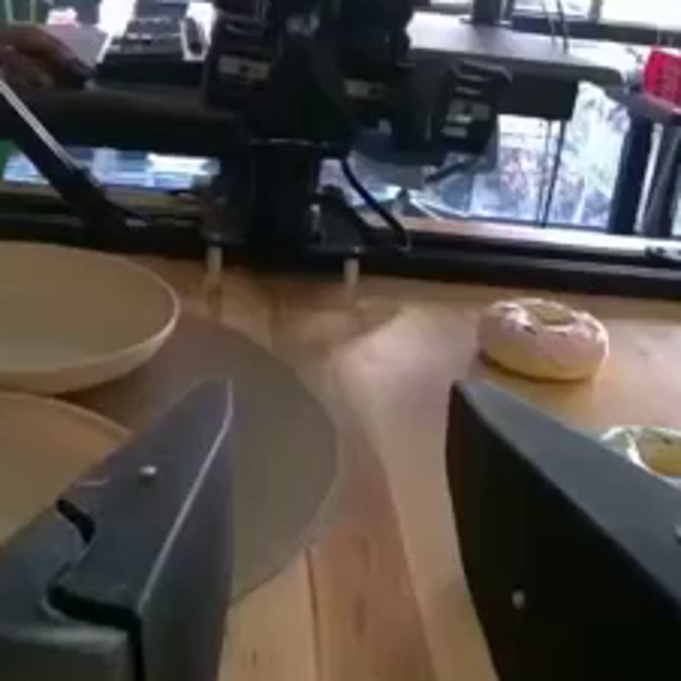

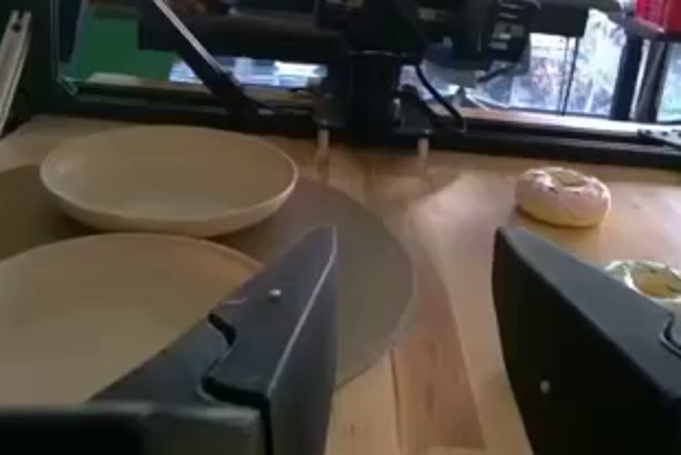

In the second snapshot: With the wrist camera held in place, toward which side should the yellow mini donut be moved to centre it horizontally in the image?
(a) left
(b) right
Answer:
a
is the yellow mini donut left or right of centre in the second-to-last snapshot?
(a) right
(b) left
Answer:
a
